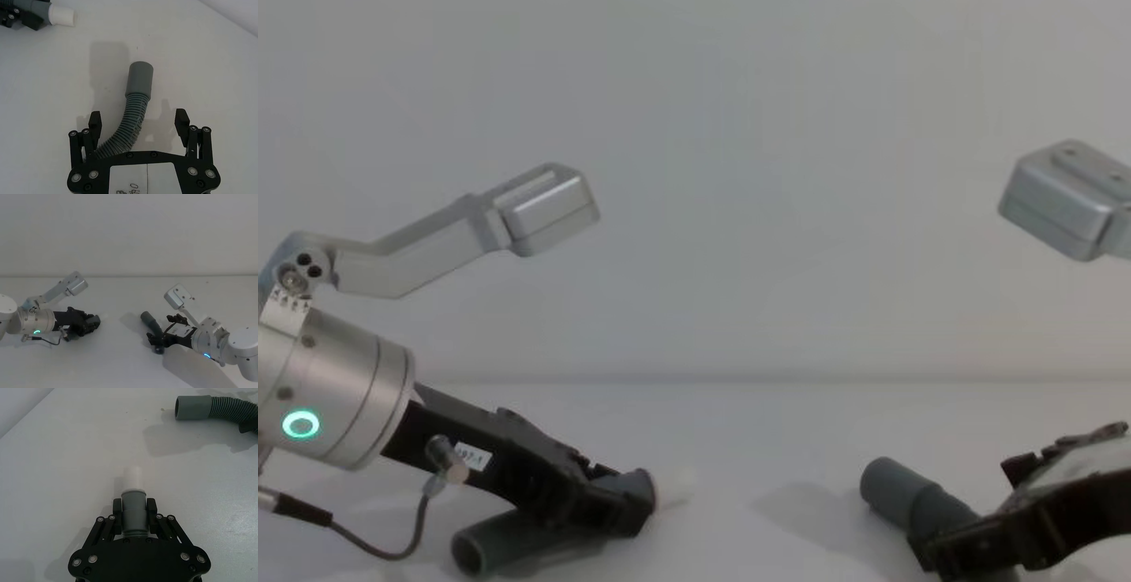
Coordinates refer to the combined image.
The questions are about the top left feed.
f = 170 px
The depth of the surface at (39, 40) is 193 mm.
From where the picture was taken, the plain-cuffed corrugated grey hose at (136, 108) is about 160 mm away.
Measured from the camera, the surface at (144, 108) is 161 mm away.
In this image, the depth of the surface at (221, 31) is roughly 227 mm.
